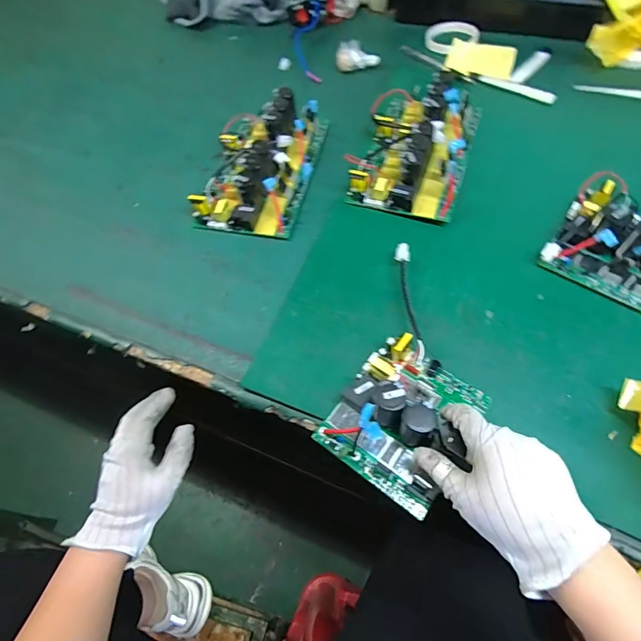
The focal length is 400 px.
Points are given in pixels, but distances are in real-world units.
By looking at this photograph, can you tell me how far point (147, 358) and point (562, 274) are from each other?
1.607ft

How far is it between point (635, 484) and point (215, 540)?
907mm

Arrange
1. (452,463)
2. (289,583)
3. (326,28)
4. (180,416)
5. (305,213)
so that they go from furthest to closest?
(180,416) → (289,583) → (326,28) → (305,213) → (452,463)

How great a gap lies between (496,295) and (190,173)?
481 millimetres

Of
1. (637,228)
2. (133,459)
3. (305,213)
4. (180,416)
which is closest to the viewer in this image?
(133,459)

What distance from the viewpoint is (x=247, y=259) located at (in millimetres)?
527

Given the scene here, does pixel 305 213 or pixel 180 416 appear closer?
pixel 305 213

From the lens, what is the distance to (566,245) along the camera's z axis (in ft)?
1.55

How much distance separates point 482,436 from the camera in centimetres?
30.5

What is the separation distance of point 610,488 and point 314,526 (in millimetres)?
803

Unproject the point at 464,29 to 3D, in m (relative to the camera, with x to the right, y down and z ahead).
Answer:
(0.264, -0.531, 0.738)

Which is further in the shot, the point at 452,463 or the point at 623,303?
the point at 623,303

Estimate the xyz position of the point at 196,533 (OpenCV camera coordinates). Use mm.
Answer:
(-307, 529, 1006)

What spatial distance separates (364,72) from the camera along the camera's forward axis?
0.71m

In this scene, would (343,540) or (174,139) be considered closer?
(174,139)

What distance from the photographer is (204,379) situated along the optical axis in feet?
1.46

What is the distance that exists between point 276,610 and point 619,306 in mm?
954

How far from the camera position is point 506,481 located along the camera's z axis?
28.1 cm

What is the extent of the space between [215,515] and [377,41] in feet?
3.65

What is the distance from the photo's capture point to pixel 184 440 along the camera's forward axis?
42.9 cm

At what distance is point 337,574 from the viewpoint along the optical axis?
0.98m

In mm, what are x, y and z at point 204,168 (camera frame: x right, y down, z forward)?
(-183, -240, 639)

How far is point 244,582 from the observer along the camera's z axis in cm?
94.1
